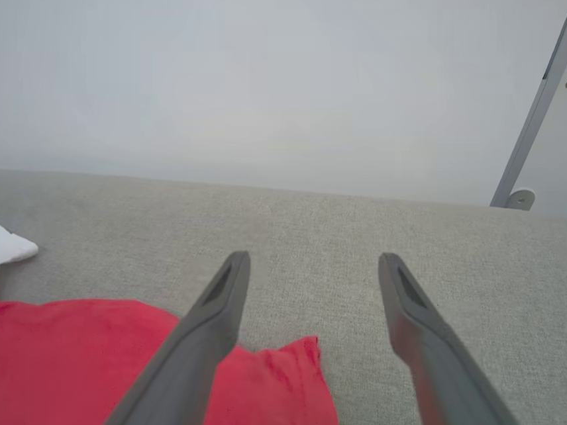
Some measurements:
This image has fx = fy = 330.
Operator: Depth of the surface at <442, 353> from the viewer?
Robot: Its depth is about 6.8 centimeters.
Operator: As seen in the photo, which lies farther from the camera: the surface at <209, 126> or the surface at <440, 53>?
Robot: That's the surface at <209, 126>.
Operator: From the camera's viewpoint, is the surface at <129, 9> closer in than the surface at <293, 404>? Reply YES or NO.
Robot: NO
